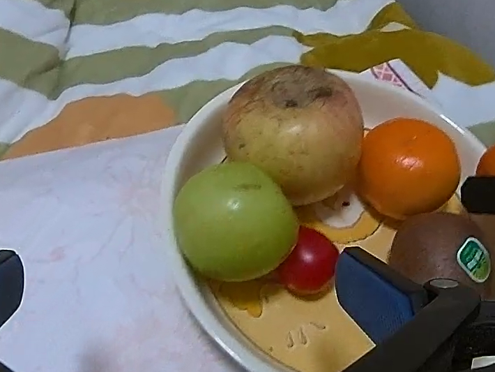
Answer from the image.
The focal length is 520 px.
If someone blew on the small orange seen at column 410, row 162 from the side facing away from the middle of the photo, which way would it drift in the image, right or left?
Answer: left
With a horizontal ruler's zero at the left edge of the photo, which has the smaller reading, the green apple or the kiwi?
Answer: the green apple
Tearing strips off a print of this image starting at its top, which of the small orange seen at column 410, row 162 or the kiwi is torn away first?
Answer: the small orange
To drag the kiwi away from the green apple, should I pull it rightward in the picture?
Answer: yes
For a loop over y counting up from 0 in top-left-origin pixel coordinates, which is reached first, the small orange seen at column 410, row 162 or the kiwi?
Answer: the small orange
Tapping the small orange seen at column 410, row 162 on its right edge sends it which way, toward the centre or away from the centre of the image?
Answer: toward the centre
